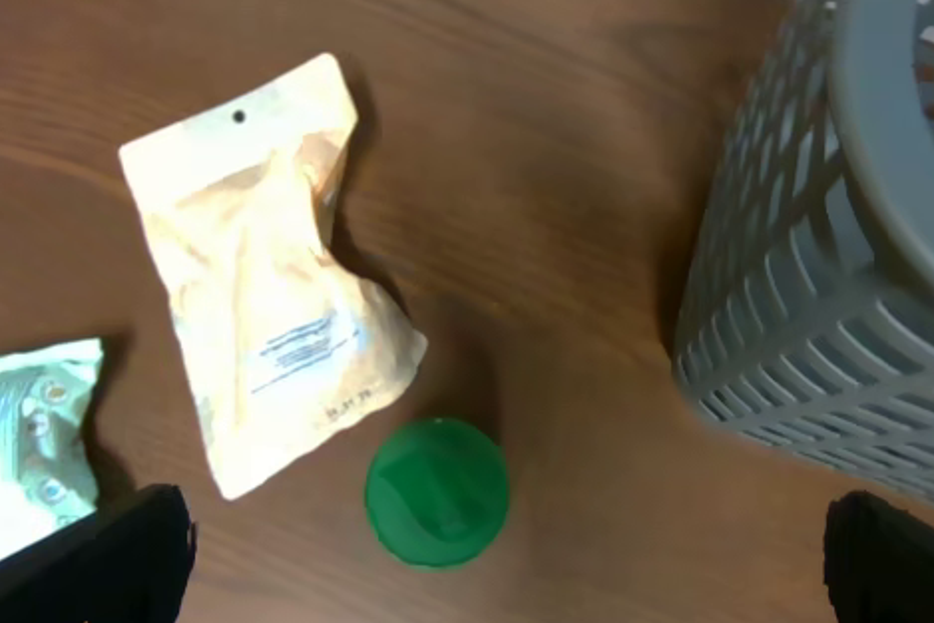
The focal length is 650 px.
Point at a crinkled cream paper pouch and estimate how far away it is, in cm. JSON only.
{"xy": [269, 275], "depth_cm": 36.1}
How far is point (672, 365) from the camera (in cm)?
40.5
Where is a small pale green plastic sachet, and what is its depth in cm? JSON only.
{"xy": [14, 458], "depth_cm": 30.1}
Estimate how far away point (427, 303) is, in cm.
40.5
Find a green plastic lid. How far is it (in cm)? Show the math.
Location: (437, 494)
Edges: (437, 418), (437, 568)
Apparent size = 568 - 418 = 150 px
Actual size: about 6.4 cm
Depth = focal length * actual size / apparent size = 650 * 6.4 / 150 = 27.7 cm
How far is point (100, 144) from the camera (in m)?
0.416
